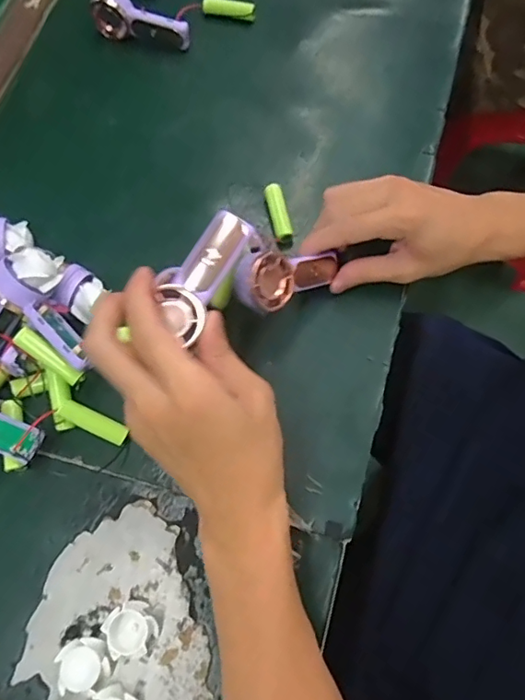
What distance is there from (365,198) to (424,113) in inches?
6.35

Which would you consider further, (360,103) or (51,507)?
(360,103)

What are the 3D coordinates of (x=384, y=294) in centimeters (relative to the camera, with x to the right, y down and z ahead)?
(9.5, -4.3, 40.9)

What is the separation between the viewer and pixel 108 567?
0.35 metres

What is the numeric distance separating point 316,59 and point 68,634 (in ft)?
1.71

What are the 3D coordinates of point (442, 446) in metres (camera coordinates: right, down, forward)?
(0.194, 0.104, 0.562)

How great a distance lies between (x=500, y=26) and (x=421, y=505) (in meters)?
0.63

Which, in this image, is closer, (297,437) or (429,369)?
(297,437)

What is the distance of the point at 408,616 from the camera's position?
0.51m

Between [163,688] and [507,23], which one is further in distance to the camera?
[507,23]

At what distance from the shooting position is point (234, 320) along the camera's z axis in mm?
397

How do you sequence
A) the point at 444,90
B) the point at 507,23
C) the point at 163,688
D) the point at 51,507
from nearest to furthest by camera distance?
1. the point at 163,688
2. the point at 51,507
3. the point at 444,90
4. the point at 507,23

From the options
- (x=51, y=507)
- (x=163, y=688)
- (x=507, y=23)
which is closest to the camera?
(x=163, y=688)

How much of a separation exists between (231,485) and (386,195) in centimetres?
22.4

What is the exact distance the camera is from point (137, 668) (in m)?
0.33

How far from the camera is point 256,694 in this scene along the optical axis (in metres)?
0.28

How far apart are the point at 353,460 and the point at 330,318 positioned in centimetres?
10.8

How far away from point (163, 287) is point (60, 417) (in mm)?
131

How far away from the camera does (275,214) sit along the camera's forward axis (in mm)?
431

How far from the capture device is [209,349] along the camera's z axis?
0.979 feet

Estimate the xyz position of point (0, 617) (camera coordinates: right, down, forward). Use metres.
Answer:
(-0.171, 0.175, 0.344)

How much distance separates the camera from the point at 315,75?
0.50 m

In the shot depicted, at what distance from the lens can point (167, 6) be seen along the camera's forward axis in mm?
534
